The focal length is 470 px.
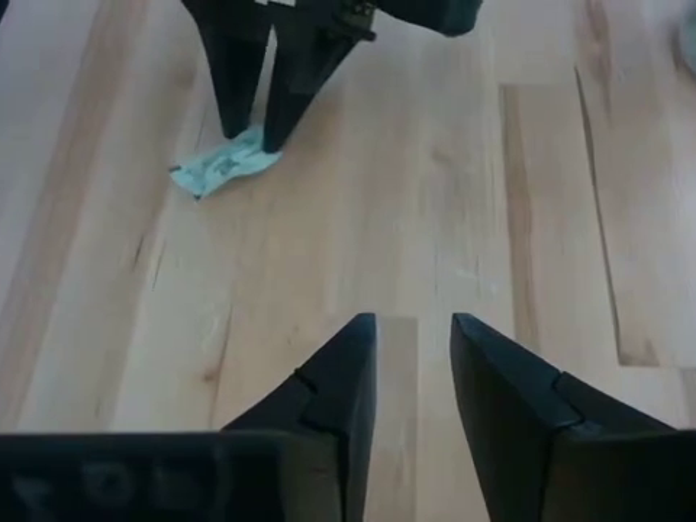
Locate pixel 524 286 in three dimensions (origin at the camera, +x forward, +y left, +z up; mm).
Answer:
(213, -82, -12)

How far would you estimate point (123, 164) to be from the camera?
26.5cm

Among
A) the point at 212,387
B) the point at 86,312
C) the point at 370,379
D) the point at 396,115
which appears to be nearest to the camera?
the point at 370,379

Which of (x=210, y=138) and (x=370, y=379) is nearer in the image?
(x=370, y=379)

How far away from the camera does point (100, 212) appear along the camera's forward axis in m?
0.26

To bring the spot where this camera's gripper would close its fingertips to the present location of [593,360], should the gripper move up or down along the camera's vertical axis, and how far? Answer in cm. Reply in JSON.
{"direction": "down", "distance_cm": 2.5}

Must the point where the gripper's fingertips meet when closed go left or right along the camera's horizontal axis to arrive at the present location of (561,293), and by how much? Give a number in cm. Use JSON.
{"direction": "right", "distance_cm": 8.0}

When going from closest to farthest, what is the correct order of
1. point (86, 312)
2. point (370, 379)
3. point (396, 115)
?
point (370, 379) → point (86, 312) → point (396, 115)

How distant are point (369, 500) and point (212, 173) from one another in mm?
173

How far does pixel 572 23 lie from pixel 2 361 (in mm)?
350

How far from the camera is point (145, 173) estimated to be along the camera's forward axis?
261mm

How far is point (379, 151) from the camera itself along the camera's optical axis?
0.25 meters

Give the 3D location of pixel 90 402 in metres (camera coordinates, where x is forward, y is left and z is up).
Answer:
(0.217, 0.114, -0.063)

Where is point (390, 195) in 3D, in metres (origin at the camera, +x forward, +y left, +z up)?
(0.239, -0.022, 0.034)

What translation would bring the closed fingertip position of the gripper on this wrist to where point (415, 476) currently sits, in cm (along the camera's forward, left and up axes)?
(8.1, -1.0, -6.9)

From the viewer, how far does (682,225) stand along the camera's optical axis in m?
0.21

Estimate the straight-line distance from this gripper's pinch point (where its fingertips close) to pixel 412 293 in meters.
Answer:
0.11

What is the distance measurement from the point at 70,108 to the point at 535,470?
1.027 feet

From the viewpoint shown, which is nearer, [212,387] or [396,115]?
[212,387]

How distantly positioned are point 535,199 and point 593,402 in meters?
0.18

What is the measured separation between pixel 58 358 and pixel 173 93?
0.512 feet

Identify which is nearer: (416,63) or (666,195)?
(666,195)

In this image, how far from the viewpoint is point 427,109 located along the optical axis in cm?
25.6

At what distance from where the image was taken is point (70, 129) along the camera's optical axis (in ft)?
0.91

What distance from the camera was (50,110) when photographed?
285 millimetres

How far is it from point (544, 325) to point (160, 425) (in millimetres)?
174

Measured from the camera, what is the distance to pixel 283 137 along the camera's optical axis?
244 millimetres
